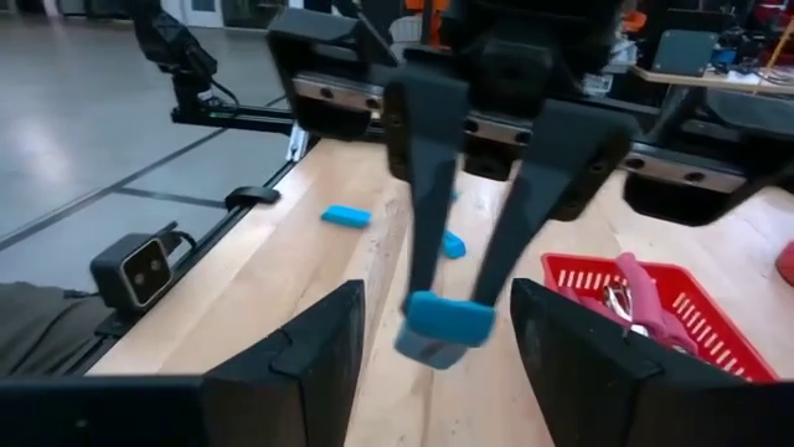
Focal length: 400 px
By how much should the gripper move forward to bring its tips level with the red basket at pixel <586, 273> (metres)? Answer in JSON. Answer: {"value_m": 0.185}
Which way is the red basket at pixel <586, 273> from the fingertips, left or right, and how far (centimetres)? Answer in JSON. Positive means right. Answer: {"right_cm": 13.7}
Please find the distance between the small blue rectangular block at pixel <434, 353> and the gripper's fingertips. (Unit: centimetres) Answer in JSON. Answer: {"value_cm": 1.6}
